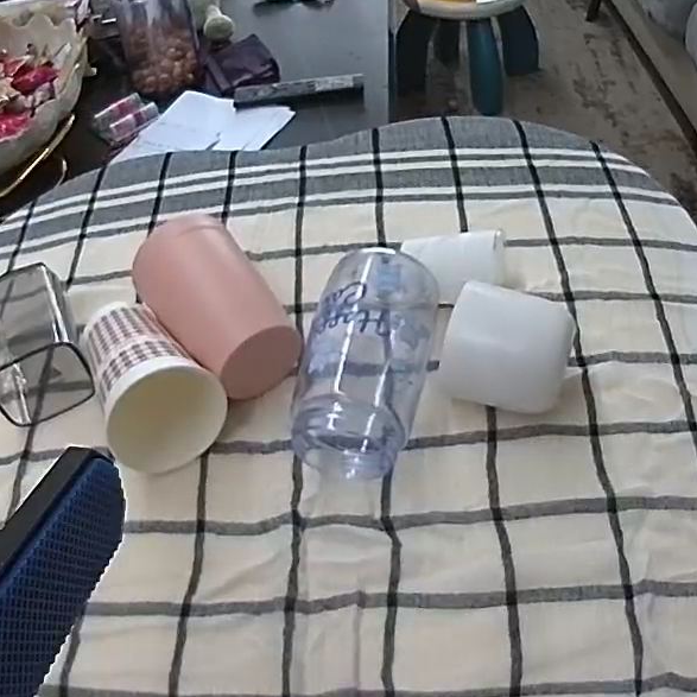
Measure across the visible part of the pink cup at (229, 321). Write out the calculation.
Physical size ~ 12.2 cm
Edge pixels: (154, 228), (278, 383)
Size in pixels = sqrt((278 - 154)**2 + (383 - 228)**2) = 198 px
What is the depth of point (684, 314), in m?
0.459
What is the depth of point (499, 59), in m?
1.496
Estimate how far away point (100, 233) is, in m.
0.544
